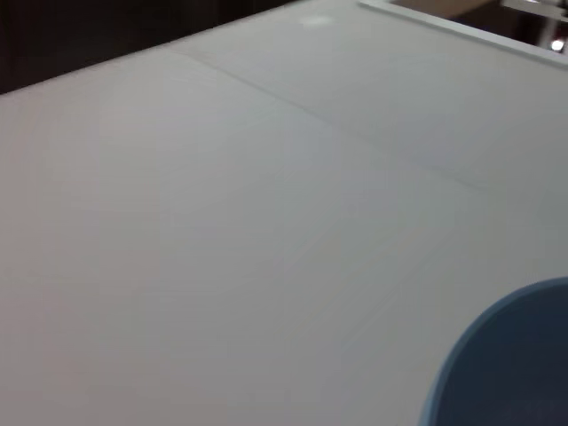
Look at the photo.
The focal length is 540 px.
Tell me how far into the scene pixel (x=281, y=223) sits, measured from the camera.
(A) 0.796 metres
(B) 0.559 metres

(B)

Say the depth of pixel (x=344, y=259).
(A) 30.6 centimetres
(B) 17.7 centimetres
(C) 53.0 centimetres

(C)

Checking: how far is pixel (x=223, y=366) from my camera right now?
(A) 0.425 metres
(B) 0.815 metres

(A)

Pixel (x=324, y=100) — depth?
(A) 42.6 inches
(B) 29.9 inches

(B)

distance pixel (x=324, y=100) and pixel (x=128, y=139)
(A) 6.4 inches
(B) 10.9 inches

(B)

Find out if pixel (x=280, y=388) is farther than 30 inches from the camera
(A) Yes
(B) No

(B)

